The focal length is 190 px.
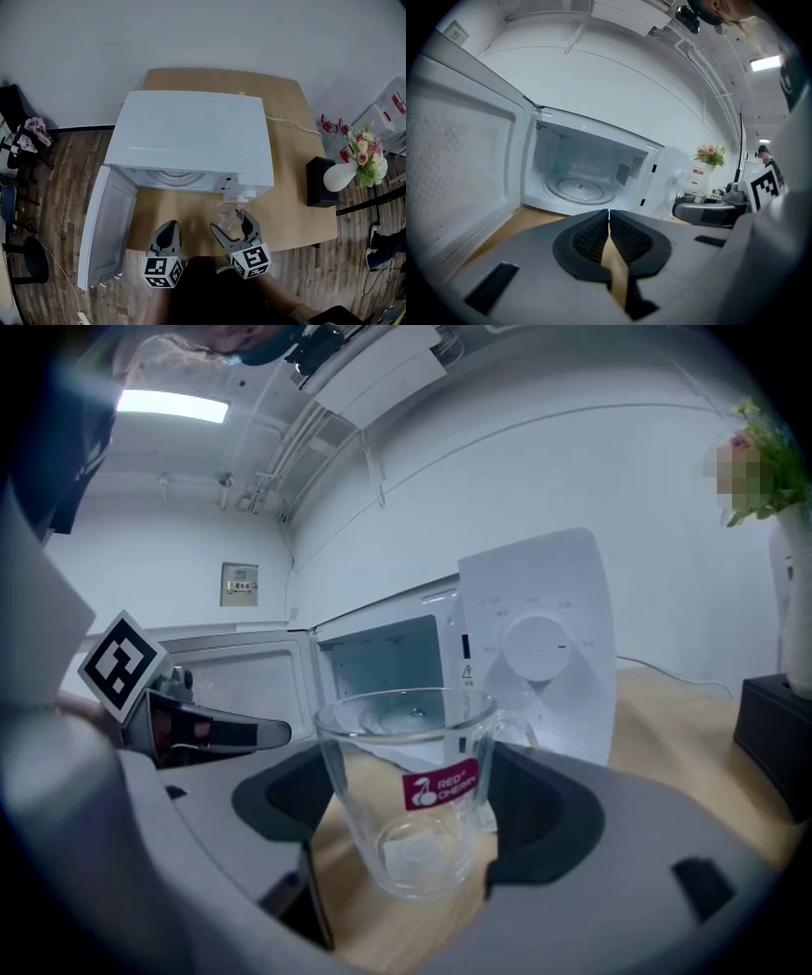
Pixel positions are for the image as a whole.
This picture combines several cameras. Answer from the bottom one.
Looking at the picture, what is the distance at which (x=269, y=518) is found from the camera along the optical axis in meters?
2.077

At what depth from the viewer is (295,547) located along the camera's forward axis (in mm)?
2283

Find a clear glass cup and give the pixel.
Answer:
(412, 788)

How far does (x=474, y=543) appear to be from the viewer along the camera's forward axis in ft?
2.977

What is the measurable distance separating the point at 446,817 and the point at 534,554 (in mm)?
147

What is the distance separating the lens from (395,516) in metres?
1.219

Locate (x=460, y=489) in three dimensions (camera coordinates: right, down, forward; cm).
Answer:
(29.4, -94.9, 91.5)

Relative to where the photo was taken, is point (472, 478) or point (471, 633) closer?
point (471, 633)

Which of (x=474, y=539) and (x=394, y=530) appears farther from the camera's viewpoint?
(x=394, y=530)

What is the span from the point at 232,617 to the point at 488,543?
8.837 ft

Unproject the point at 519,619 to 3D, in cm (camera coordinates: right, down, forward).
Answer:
(7.1, -2.0, 11.3)

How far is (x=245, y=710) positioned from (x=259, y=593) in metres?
2.593

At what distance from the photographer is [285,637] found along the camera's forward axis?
1.083ft

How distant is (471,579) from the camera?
13.2cm

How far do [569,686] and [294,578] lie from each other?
2915 millimetres

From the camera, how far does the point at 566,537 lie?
0.287 ft

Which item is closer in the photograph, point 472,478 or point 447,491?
point 472,478

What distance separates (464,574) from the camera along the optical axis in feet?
0.444
